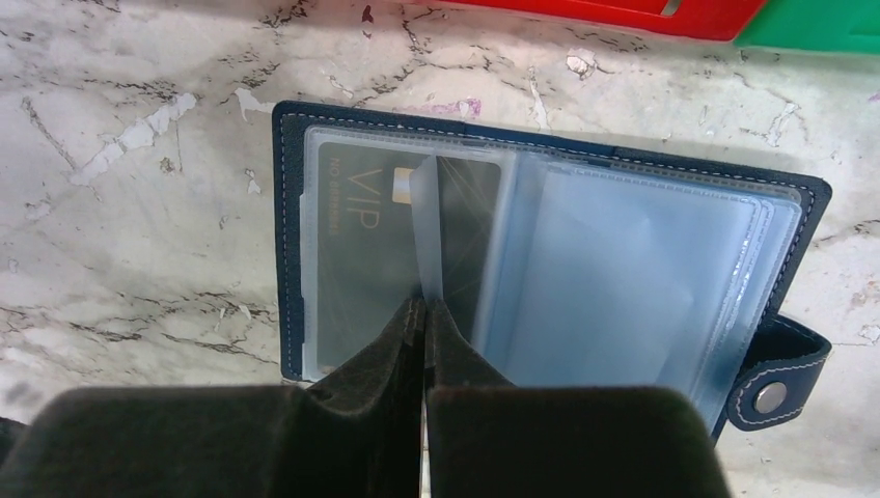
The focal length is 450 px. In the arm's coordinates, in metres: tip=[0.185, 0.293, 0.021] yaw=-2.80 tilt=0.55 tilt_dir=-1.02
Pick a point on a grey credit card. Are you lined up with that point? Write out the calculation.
Grey credit card: at (367, 267)
Going straight down, the gripper lands at: (431, 296)
Gap right in the image ~ -0.020 m
Gap up in the image ~ 0.012 m
Image right, in the arm's axes = (cos(yaw), sin(yaw)) = (cos(-2.80), sin(-2.80)) = (-0.942, -0.335)
Image up, in the arm's axes = (-sin(yaw), cos(yaw)) = (0.335, -0.942)
Move = gap right * image right + gap up * image up = -0.020 * (-0.942, -0.335) + 0.012 * (0.335, -0.942) = (0.023, -0.005) m
New position = tip + move = (0.185, 0.293) + (0.023, -0.005) = (0.208, 0.288) m
Distance to move = sqrt(0.023**2 + (-0.005)**2) = 0.024 m
Lined up (within 0.02 m)? 0.024 >= 0.02, so no
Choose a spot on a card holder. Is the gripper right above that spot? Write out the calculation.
Card holder: at (622, 251)
Going straight down, the gripper lands at: (431, 296)
Gap right in the image ~ 0.061 m
Gap up in the image ~ 0.021 m
Image right, in the arm's axes = (cos(yaw), sin(yaw)) = (cos(-2.80), sin(-2.80)) = (-0.942, -0.335)
Image up, in the arm's axes = (-sin(yaw), cos(yaw)) = (0.335, -0.942)
Move = gap right * image right + gap up * image up = 0.061 * (-0.942, -0.335) + 0.021 * (0.335, -0.942) = (-0.050, -0.040) m
New position = tip + move = (0.185, 0.293) + (-0.050, -0.040) = (0.135, 0.253) m
Distance to move = sqrt((-0.050)**2 + (-0.040)**2) = 0.064 m
Lined up (within 0.02 m)? 0.064 >= 0.02, so no
